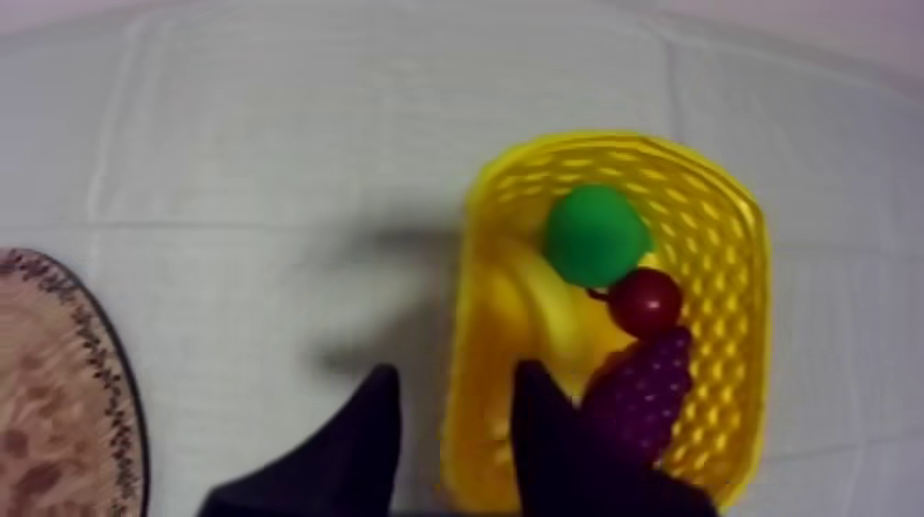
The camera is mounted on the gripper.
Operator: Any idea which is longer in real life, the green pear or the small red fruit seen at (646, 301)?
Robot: the green pear
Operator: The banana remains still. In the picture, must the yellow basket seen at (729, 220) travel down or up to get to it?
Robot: down
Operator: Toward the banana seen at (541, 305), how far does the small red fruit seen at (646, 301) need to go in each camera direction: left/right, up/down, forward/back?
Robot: 2.6 in left, 0.1 in down, 0.2 in forward
